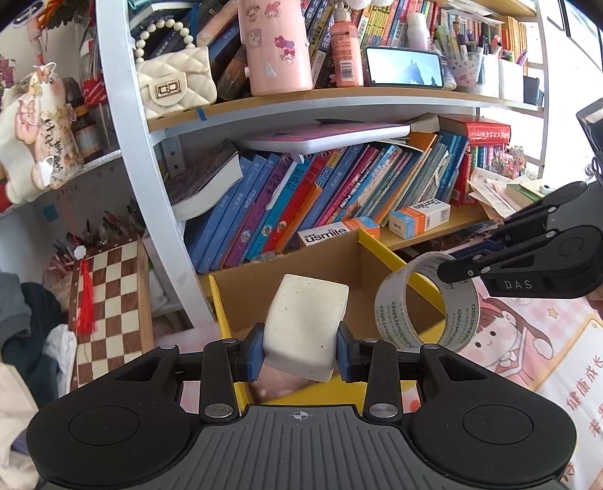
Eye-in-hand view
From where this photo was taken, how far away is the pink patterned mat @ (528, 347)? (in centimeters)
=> Approx. 31.1 centimetres.
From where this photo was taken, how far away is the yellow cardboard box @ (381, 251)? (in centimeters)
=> Approx. 38.0 centimetres.
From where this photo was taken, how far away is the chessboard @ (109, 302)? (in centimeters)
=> Approx. 34.5 centimetres.
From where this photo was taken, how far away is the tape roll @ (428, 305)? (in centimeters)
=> Approx. 30.6 centimetres.
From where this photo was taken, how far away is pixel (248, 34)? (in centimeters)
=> Approx. 26.8 centimetres.
